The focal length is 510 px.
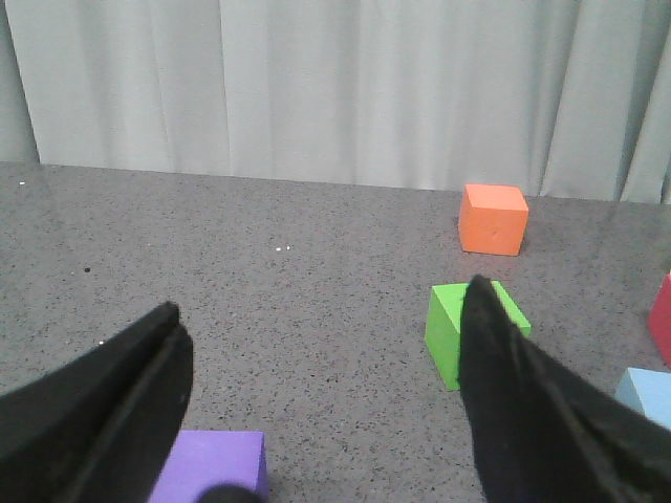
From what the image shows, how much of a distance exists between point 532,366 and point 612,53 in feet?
2.137

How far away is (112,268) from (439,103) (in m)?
0.448

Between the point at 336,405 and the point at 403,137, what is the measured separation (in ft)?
1.351

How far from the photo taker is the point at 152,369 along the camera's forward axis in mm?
90

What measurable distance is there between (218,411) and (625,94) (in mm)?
595

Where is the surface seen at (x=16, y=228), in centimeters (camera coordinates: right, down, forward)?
(-38.1, 0.1, 61.8)

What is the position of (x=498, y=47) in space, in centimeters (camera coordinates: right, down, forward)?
(20.0, -22.2, 63.7)

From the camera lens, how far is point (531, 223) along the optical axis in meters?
0.659

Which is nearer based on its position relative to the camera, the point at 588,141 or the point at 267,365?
the point at 267,365

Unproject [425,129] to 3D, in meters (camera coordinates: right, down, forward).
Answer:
(0.120, -0.134, 0.699)

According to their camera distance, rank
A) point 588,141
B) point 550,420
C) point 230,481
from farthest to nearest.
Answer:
point 588,141
point 230,481
point 550,420

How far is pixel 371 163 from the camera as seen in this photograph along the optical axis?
0.731m

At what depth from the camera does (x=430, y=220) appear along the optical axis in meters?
0.660

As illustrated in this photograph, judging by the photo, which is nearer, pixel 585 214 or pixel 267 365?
pixel 267 365

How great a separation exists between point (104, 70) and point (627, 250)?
70.3 cm

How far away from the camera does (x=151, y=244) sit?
59.6cm

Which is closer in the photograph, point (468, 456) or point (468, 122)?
point (468, 456)

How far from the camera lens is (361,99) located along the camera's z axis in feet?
2.254

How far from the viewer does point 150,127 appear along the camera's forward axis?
73.3 cm

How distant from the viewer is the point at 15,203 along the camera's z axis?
67.1cm

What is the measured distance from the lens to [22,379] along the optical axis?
41.9cm

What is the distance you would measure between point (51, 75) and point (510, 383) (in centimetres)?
78.3

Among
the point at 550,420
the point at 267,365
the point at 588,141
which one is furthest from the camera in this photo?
the point at 588,141
